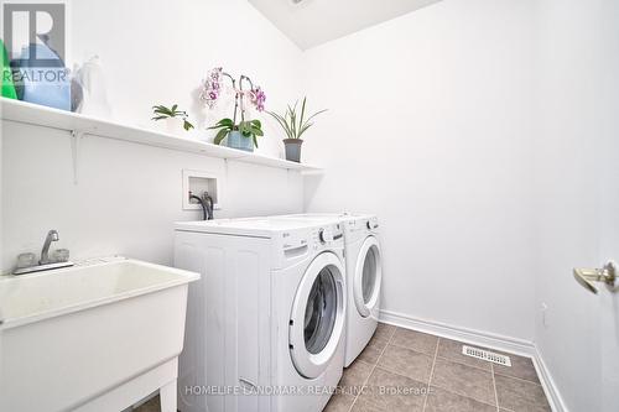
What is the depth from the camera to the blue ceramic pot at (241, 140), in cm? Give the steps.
Opposite edges: (225, 139), (254, 145)
Actual size across the line of sight ≈ 20.0 cm
Size in pixels = sqrt((254 - 225)^2 + (145 - 139)^2) = 30 px
Focal length ≈ 240 px
Depth = focal length * actual size / size in pixels = 240 * 20.0 / 30 = 160.0 cm
